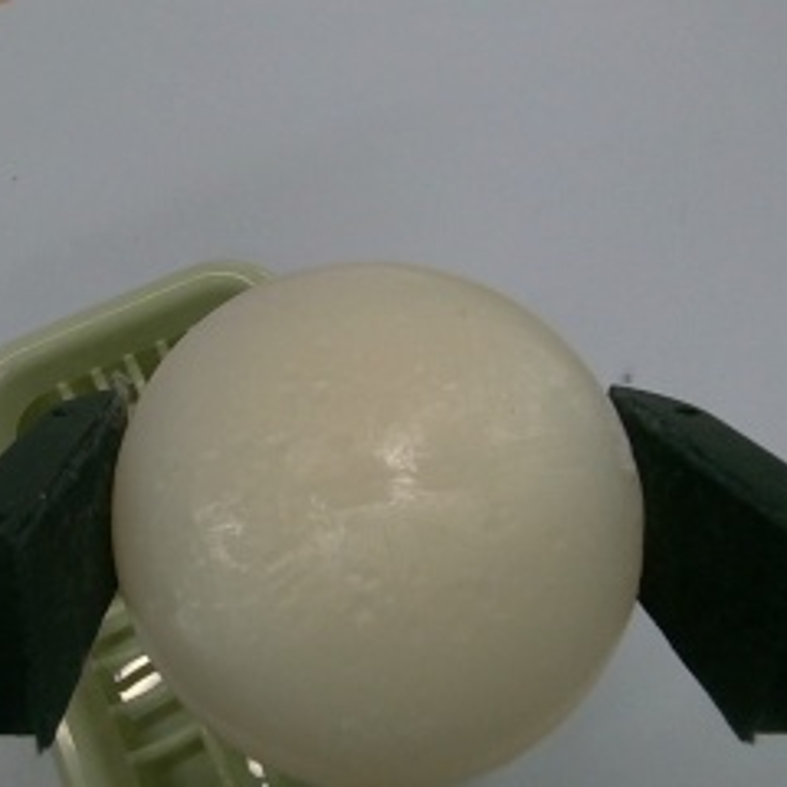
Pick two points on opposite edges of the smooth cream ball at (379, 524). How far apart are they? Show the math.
Physical size ~ 5.9 cm
Opposite edges: (116, 524), (641, 524)
Size in pixels = 641 - 116 = 525 px
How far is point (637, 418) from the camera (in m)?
0.089
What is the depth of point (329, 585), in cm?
7.0
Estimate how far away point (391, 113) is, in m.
0.241
